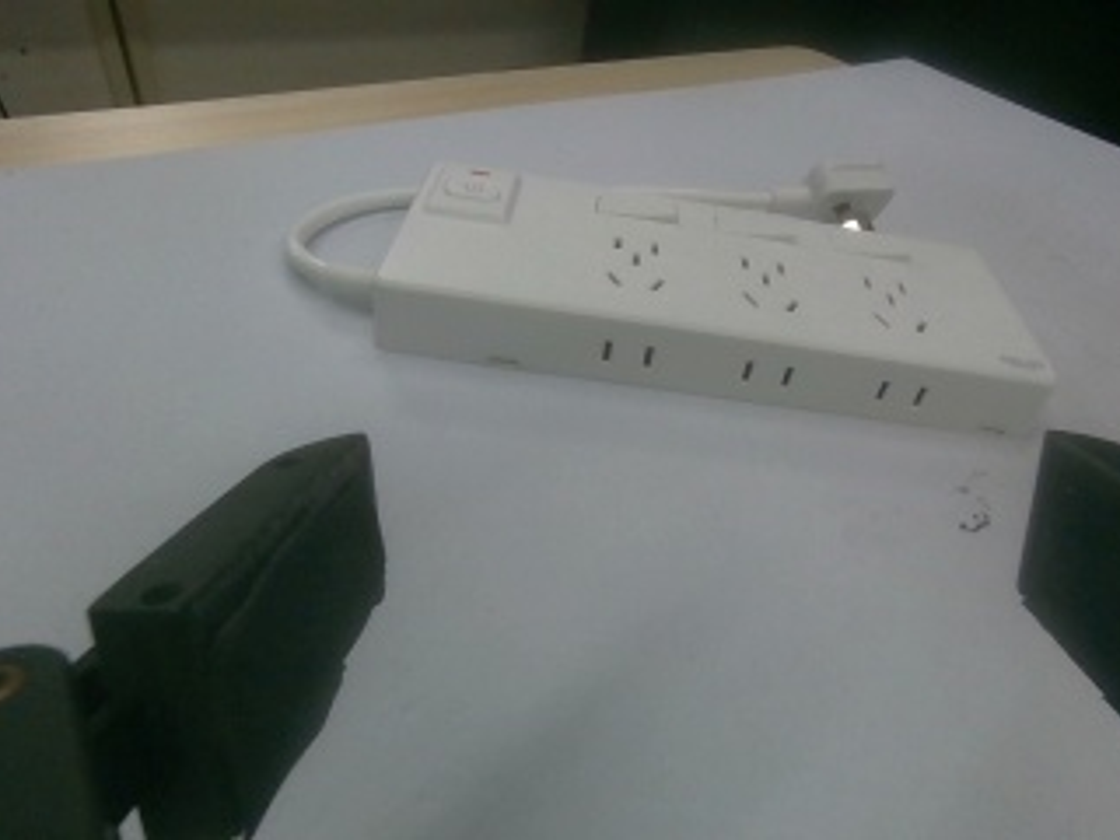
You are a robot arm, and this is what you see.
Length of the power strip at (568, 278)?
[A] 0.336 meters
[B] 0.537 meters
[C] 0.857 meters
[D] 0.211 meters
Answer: D
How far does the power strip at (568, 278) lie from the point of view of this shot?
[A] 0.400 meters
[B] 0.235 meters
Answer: B
